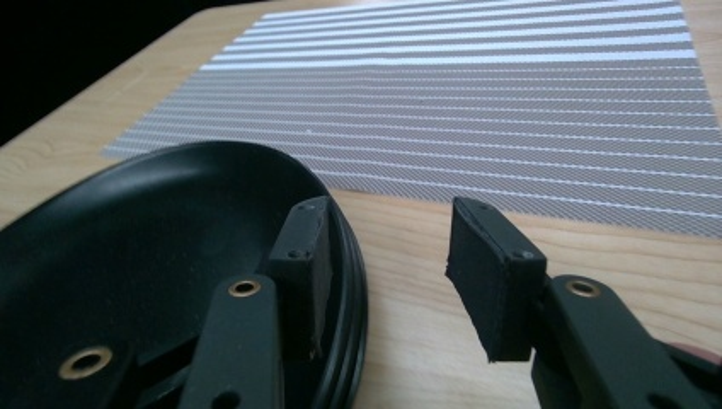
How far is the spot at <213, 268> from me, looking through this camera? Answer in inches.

7.5

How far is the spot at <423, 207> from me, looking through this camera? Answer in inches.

8.1

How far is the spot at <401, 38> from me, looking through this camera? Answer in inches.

14.1

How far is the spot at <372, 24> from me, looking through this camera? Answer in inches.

15.6

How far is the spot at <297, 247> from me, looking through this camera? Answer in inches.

3.0

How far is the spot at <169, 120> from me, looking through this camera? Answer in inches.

14.0

